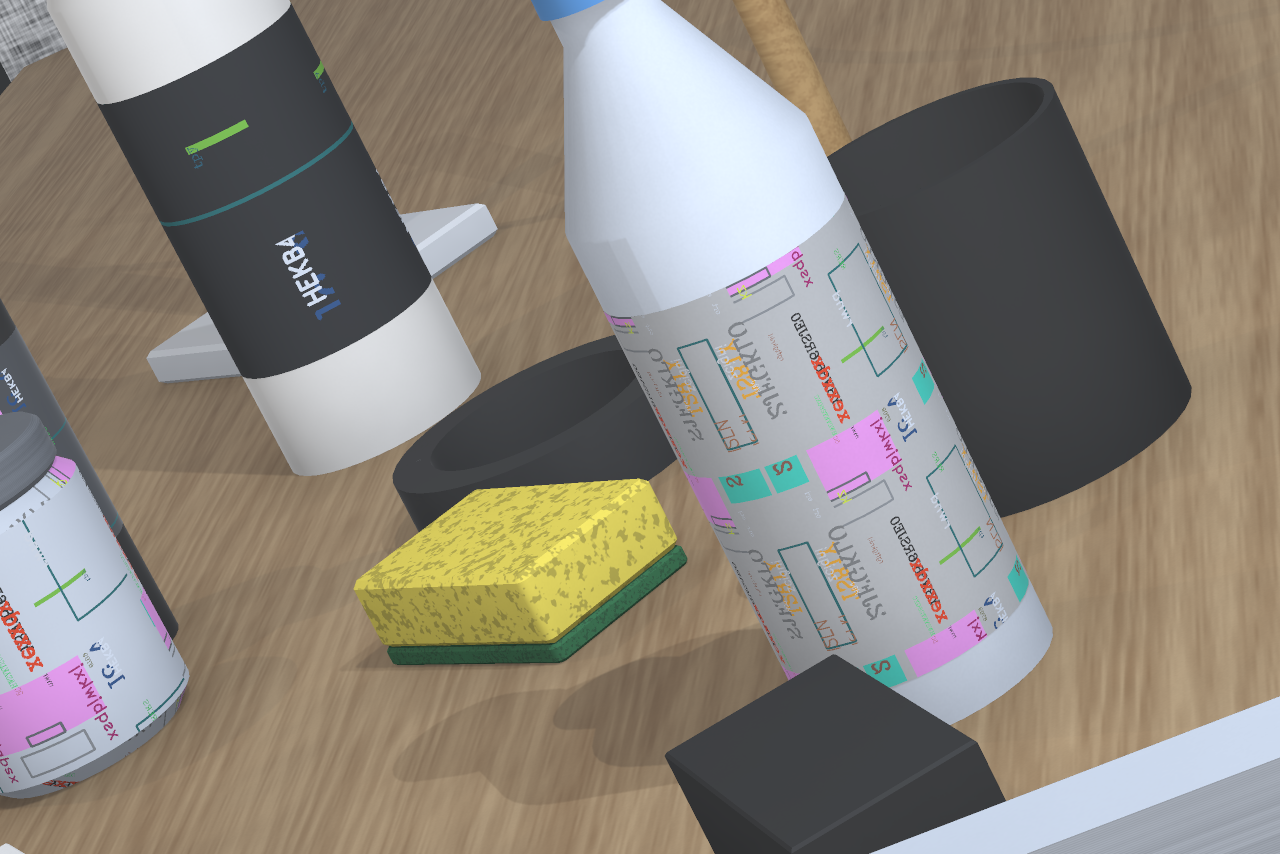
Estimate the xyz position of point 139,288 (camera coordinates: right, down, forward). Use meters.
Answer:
(-0.224, -0.062, 1.956)

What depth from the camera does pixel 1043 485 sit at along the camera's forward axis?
3.885 feet

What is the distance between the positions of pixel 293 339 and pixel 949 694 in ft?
1.63

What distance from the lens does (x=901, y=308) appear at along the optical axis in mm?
1173

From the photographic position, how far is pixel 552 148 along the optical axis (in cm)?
183.6

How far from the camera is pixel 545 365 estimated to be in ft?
4.74

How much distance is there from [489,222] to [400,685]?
18.63 inches

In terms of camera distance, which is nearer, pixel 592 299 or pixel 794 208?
pixel 794 208

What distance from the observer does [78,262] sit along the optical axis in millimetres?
2070

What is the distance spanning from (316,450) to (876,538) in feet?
1.66

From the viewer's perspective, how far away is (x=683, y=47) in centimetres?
104.6

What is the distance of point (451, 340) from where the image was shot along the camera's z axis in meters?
1.55

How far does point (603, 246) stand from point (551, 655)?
227 mm

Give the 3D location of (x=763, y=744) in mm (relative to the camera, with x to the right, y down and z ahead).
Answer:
(29, 74, 1015)

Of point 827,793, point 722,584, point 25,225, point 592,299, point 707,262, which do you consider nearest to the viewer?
point 827,793

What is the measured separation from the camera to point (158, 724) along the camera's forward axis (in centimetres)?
135.6

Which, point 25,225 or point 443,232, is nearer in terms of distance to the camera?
point 443,232
